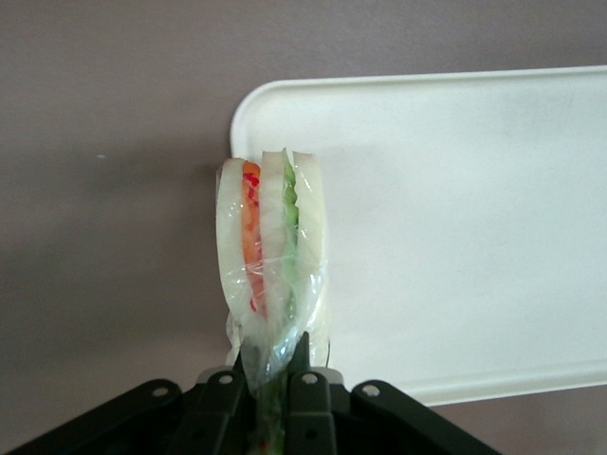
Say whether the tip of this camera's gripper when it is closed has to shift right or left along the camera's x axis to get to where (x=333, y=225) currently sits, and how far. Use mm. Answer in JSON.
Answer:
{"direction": "right", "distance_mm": 31}

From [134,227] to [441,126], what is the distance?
21.9 centimetres

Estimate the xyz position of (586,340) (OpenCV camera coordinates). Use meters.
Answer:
(0.247, 0.096, 0.323)

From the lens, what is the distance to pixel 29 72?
8.35 inches

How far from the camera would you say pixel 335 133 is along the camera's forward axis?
0.788 feet

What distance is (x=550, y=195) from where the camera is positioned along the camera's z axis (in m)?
0.272

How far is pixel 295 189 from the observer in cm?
15.5

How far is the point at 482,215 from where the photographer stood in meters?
0.271

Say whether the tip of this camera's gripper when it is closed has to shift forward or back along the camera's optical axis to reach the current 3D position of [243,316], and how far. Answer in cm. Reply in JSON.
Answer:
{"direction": "back", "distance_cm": 3.0}

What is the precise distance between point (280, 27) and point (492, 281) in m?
0.241

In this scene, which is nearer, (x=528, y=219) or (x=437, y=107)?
(x=437, y=107)

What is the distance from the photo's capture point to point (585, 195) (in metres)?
0.275

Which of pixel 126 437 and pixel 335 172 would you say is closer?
pixel 126 437

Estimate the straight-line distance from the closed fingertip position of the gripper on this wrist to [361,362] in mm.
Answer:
162

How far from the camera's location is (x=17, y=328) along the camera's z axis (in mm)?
265

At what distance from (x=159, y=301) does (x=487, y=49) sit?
0.282 meters

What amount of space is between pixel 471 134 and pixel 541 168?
0.062 m

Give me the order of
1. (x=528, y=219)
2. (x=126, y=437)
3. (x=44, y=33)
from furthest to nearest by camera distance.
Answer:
(x=528, y=219)
(x=44, y=33)
(x=126, y=437)

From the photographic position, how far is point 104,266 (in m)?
0.256

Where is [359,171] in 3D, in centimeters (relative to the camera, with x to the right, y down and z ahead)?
(3.7, -4.2, 25.0)

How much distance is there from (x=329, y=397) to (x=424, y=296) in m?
0.201

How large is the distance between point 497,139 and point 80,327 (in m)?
0.329

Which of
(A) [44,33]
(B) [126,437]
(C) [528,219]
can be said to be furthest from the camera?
(C) [528,219]

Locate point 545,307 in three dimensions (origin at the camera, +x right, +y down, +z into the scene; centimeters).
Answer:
(20.0, 6.3, 30.6)

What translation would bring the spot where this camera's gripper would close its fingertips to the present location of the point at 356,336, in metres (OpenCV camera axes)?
(0.052, 0.031, 0.131)

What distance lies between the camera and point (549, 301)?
304 mm
